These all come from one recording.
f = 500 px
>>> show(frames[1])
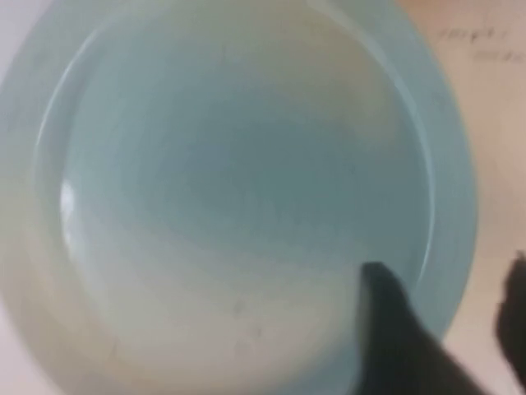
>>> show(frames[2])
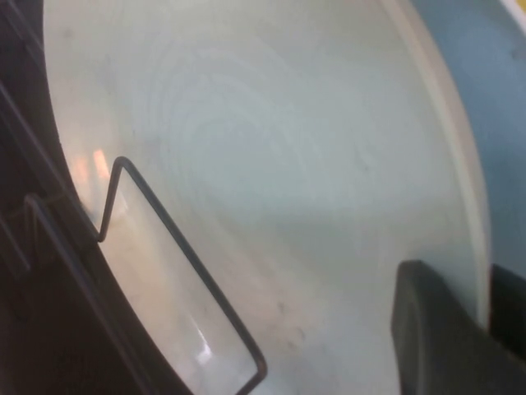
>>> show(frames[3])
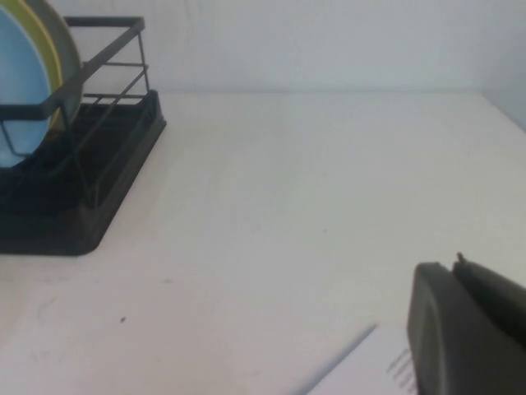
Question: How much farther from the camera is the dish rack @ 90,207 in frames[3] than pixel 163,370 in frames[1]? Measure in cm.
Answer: 20.8 centimetres.

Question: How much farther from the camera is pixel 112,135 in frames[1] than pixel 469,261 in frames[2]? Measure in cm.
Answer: 11.1 centimetres.

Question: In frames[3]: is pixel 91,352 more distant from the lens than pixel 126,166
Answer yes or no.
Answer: No.

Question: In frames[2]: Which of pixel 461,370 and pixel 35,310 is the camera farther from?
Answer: Pixel 35,310.

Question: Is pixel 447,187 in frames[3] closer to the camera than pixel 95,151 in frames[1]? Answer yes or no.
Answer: No.

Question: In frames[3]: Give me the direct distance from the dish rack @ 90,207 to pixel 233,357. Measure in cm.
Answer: 18.4 centimetres.

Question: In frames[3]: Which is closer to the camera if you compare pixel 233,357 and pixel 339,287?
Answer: Pixel 233,357.

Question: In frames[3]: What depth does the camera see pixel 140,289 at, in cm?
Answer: 37.0 centimetres.

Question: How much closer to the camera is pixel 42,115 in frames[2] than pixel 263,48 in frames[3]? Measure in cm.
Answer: 48.8 centimetres.

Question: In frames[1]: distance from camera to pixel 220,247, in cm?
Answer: 19.5 centimetres.

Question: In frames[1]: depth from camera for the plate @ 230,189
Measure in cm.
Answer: 19.4 centimetres.

